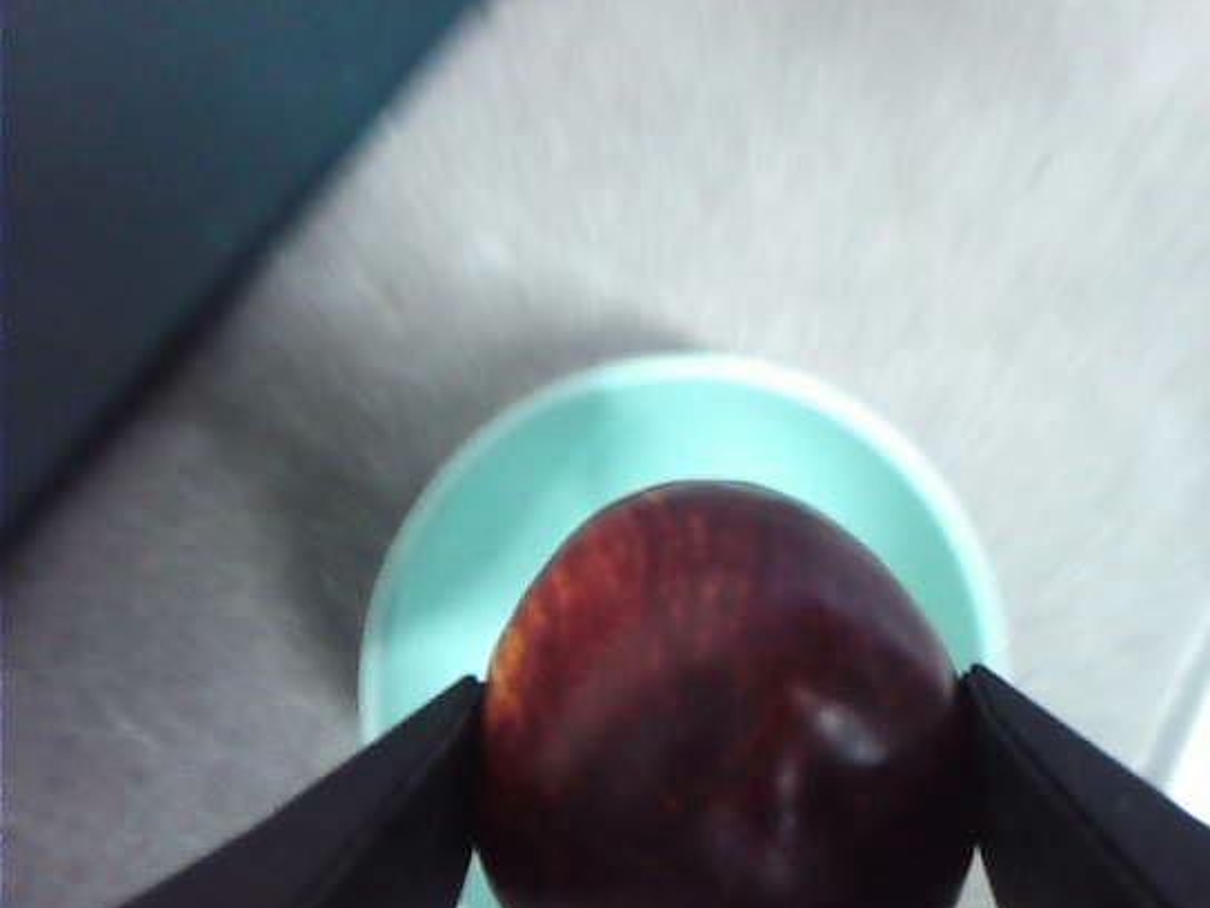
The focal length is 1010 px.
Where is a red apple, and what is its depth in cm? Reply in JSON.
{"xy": [728, 784], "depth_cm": 9.7}
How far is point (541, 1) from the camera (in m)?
0.27
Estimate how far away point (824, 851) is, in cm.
9.8
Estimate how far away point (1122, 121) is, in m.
0.30
